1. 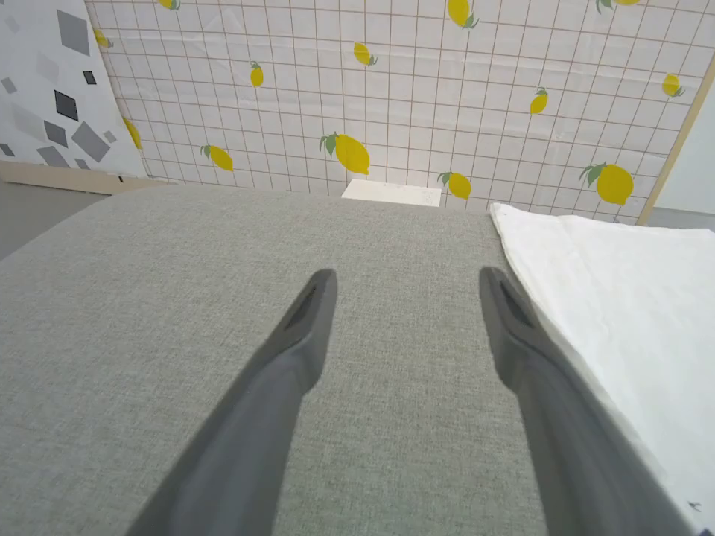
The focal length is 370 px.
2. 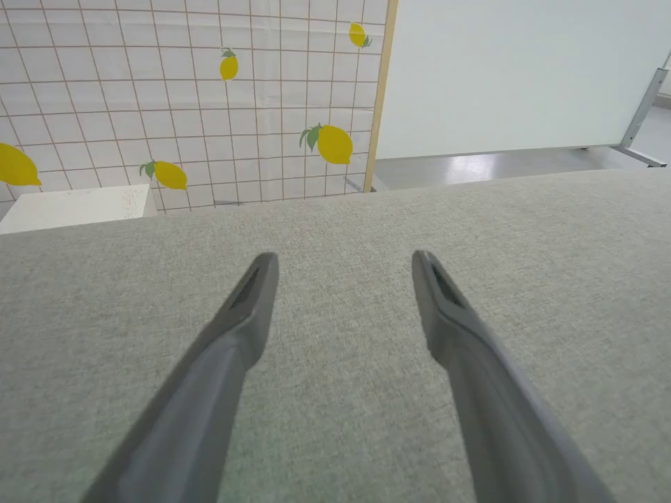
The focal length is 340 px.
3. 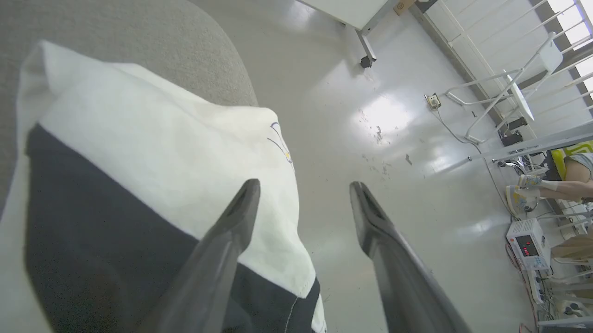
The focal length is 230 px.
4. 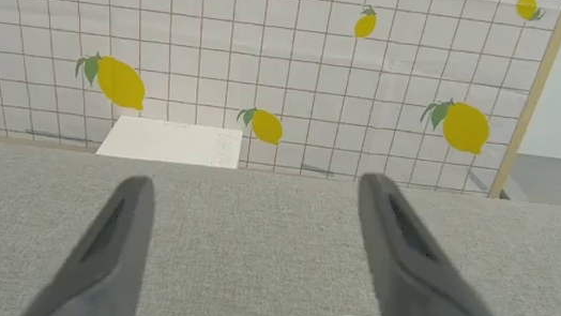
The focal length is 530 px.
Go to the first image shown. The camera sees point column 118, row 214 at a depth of 36.1 cm.
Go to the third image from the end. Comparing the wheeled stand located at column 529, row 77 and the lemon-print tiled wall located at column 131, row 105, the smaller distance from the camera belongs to the lemon-print tiled wall.
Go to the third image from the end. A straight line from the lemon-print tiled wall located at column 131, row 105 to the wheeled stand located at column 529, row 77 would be 107.5 cm long.
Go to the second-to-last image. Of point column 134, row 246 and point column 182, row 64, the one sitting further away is point column 182, row 64.
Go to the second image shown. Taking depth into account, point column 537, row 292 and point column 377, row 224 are 9.6 cm apart.
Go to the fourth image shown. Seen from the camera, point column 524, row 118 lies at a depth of 92.3 cm.
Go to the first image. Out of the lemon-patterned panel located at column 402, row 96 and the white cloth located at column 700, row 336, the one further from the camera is the lemon-patterned panel.
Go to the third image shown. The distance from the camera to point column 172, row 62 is 20.4 cm.
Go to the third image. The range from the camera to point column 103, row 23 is 17.3 cm.
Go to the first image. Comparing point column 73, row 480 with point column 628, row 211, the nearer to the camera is point column 73, row 480.
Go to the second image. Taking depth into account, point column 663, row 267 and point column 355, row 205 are 19.2 cm apart.
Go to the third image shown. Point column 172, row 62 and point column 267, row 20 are 93.0 cm apart.
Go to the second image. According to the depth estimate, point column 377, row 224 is 22.1 cm from the camera.
